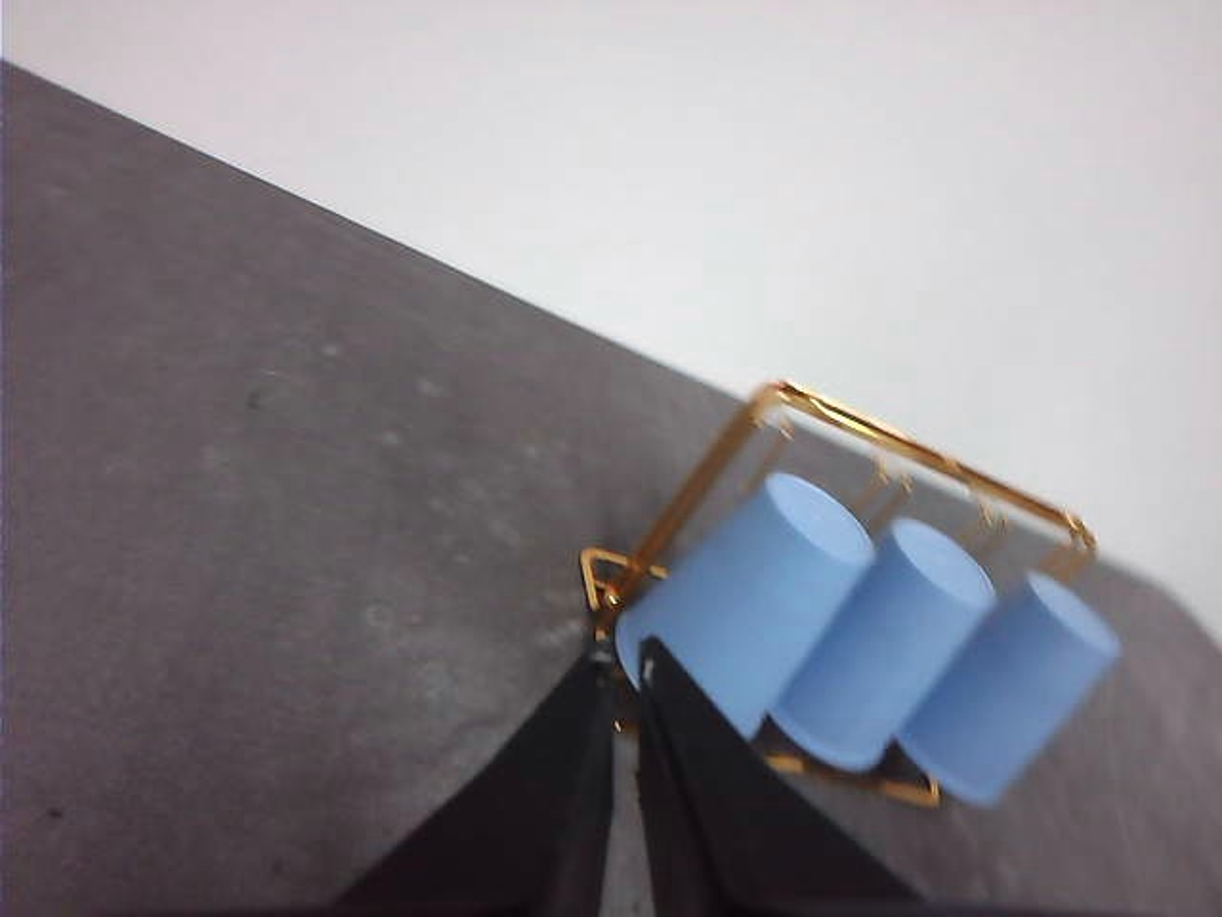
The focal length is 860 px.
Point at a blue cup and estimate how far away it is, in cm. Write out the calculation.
Location: (739, 610)
Opposite edges: (684, 557), (812, 643)
Size in pixels = √((812 - 684)² + (643 - 557)²) = 154 px
Actual size ≈ 6.8 cm
Distance from the camera = focal length × actual size / size in pixels = 860 × 6.8 / 154 = 38.0 cm
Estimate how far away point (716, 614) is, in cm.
37.4
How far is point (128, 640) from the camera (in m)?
0.34
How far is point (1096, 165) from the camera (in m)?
0.75
